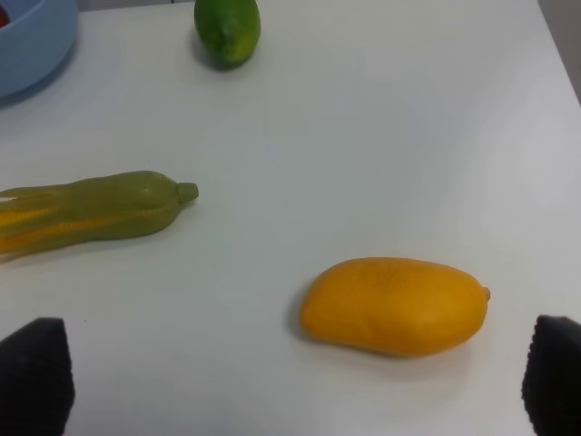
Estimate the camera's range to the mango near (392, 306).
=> About 337 mm.
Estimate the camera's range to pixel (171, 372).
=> About 384 mm.
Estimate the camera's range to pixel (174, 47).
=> About 588 mm.
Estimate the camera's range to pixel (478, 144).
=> About 485 mm.
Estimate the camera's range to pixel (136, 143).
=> About 513 mm.
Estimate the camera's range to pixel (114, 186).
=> About 434 mm.
